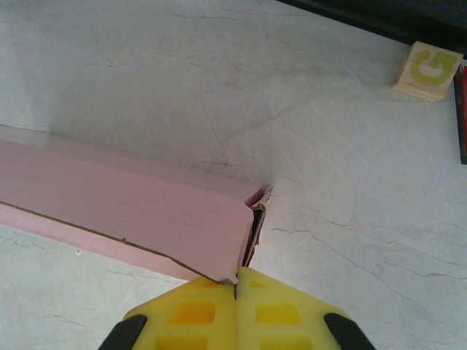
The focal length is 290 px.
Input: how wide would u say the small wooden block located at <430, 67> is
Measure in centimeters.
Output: 3.0cm
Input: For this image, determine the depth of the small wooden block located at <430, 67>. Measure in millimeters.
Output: 184mm
